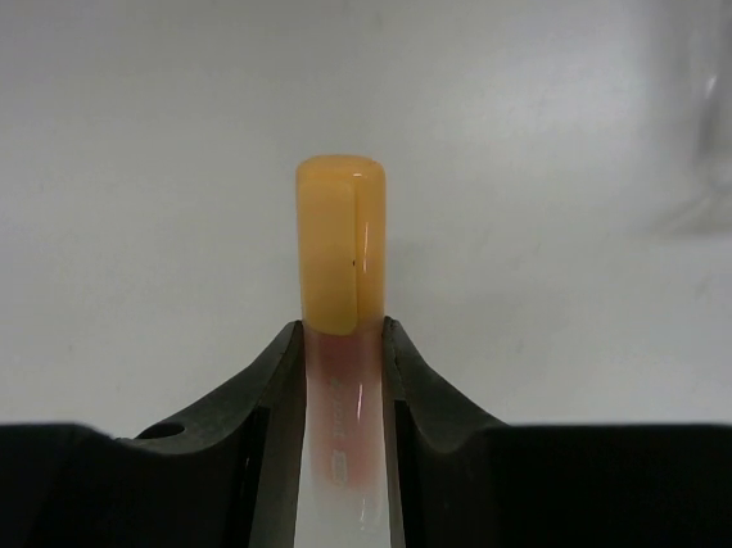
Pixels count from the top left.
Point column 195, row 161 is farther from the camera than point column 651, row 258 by 43 millimetres.
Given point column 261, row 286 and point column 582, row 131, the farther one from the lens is point column 261, row 286.
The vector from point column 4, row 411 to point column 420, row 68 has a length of 336 millimetres.
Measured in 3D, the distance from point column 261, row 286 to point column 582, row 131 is 184 millimetres.
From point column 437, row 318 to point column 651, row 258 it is 107 millimetres.
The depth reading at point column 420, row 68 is 254 millimetres.
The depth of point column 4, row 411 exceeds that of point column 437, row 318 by 65 millimetres.
